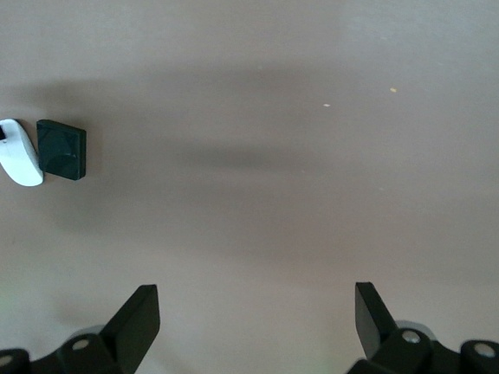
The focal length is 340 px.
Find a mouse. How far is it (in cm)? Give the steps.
Position in the image: (19, 164)
Edges: (4, 120), (27, 186)
Size in pixels = √((27 − 4)² + (186 − 120)²) = 70 px
True size ≈ 10.9 cm
Depth = focal length × true size ÷ size in pixels = 340 × 10.9 ÷ 70 = 52.9 cm
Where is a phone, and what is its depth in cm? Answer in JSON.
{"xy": [62, 150], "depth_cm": 50.8}
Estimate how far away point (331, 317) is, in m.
0.54
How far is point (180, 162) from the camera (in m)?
0.50
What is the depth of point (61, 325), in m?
0.68
